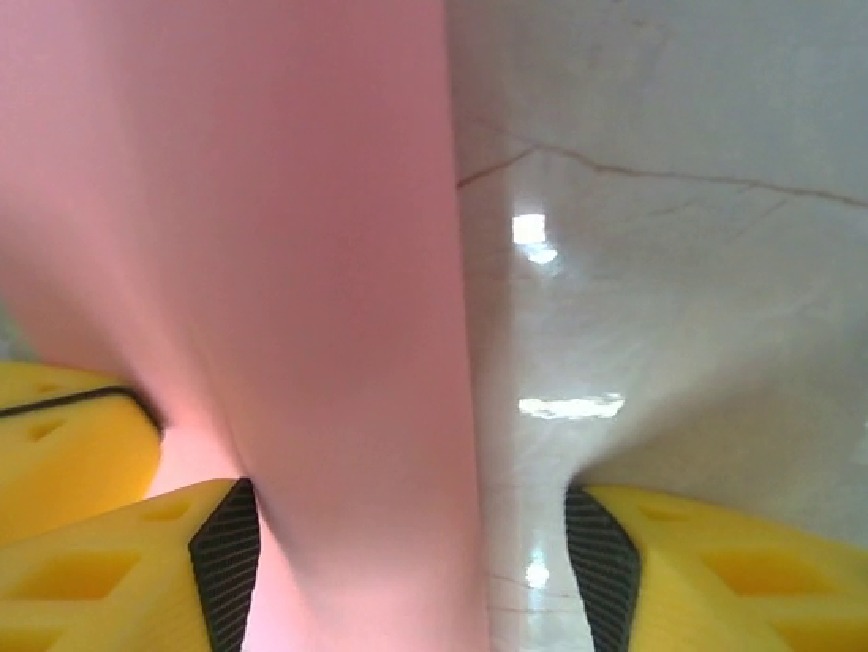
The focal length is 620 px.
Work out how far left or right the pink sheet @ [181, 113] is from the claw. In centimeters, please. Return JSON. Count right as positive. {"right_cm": -2.5}
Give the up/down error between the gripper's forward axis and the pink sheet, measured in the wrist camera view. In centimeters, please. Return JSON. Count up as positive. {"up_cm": 5.9}
